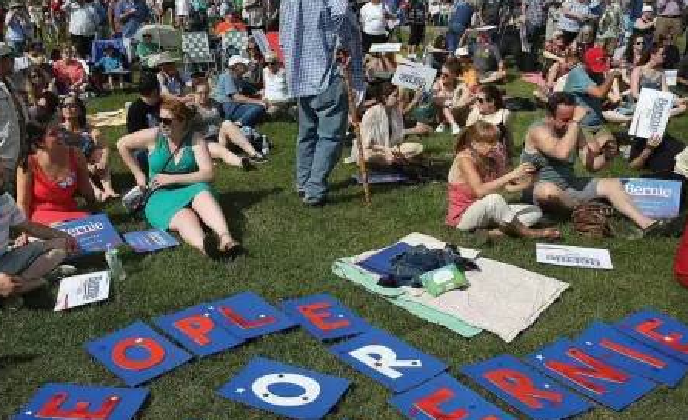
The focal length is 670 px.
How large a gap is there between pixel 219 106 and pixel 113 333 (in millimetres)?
6181

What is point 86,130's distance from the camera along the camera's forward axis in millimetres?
8773

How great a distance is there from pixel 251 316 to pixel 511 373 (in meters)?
1.90

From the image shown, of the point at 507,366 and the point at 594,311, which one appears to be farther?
the point at 594,311

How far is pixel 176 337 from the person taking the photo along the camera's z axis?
4.71 meters

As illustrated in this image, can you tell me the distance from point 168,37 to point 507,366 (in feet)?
43.1

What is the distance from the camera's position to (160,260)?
5.94 metres

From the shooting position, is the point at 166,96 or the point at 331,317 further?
the point at 166,96

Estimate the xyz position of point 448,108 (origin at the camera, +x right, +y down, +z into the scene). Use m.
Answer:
(1.63, -1.59, 10.68)

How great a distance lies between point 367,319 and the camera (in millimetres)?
5109

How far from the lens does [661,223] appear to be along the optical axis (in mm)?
6638

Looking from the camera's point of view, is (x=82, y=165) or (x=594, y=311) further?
(x=82, y=165)

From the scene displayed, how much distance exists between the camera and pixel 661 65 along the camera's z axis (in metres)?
10.8

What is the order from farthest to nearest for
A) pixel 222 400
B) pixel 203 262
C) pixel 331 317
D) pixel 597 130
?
pixel 597 130 > pixel 203 262 > pixel 331 317 > pixel 222 400

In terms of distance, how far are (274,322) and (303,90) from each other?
2828 millimetres

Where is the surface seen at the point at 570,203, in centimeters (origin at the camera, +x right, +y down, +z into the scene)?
(228, -6, 694)

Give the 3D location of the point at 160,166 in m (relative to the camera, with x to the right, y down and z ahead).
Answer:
(-1.84, -0.43, 6.68)

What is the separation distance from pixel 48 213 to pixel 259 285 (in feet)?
7.90

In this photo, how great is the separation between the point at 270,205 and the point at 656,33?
12.3 m

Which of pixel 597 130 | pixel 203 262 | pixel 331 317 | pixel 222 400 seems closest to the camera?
pixel 222 400

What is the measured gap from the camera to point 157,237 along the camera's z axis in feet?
20.8

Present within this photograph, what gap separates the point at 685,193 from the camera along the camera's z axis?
7.22 metres

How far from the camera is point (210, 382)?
425cm
